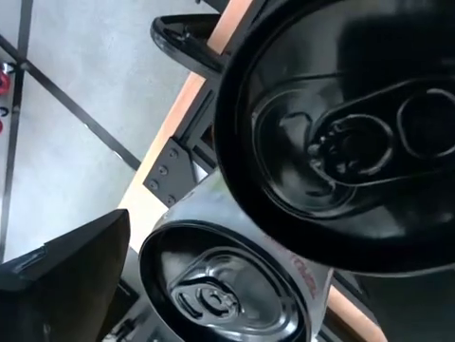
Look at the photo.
Operator: Looking at the wrist camera feed, what's the up/down separation between the white can at [222, 291] and the gripper's pointing line?
Robot: 0.009 m down
Operator: what sideways move puts the gripper in line with the white can at [222, 291]?
Robot: 0.004 m to the left
